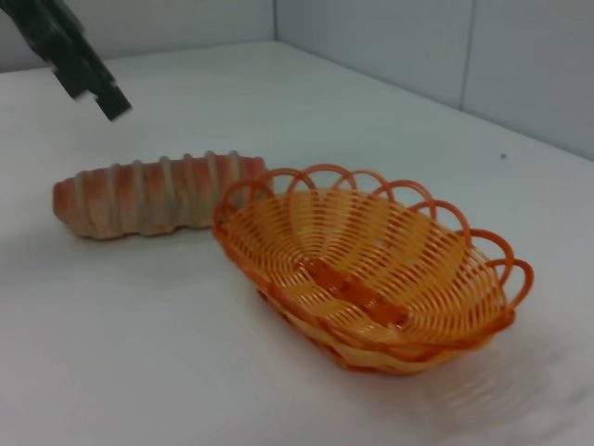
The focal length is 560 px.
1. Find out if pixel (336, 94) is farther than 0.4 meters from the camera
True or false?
True.
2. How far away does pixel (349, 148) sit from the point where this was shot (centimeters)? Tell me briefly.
The estimated depth of pixel (349, 148) from the camera is 52.1 centimeters.
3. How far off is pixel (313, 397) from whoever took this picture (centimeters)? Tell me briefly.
The range from the camera to pixel (313, 397) is 25.6 centimeters.
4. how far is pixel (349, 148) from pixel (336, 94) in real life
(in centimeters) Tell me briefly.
The distance from pixel (336, 94) to pixel (349, 148) is 17.2 centimeters.
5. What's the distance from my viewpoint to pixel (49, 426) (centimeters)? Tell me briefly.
Pixel (49, 426) sits 24.2 centimeters from the camera.
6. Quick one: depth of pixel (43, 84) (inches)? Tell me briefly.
Measured from the camera, pixel (43, 84) is 28.0 inches away.
